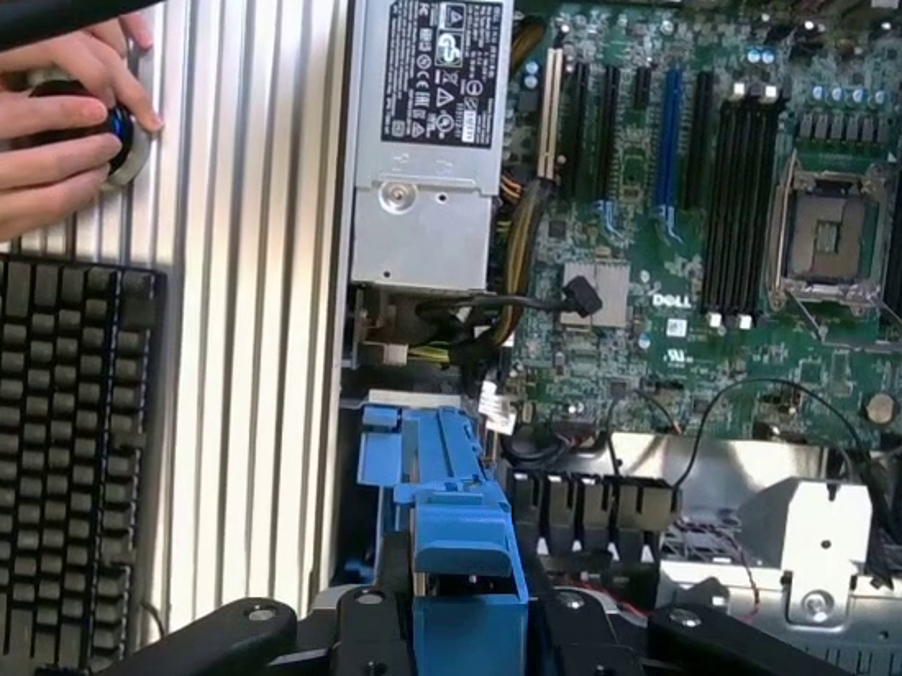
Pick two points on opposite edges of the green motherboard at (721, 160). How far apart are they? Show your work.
Physical size ≈ 25.6 cm
Edge pixels: (715, 393), (726, 14)
Size in pixels = sqrt((726 - 715)^2 + (393 - 14)^2) = 379 px
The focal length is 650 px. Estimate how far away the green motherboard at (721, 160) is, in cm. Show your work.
Distance from the camera = focal length * physical size / size in pixels = 650 * 25.6 / 379 = 43.9 cm
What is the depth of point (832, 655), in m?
0.380
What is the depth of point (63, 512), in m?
0.451
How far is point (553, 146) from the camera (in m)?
0.423
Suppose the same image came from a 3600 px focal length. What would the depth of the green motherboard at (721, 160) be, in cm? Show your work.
Distance from the camera = focal length * physical size / size in pixels = 3600 * 25.6 / 379 = 243.2 cm
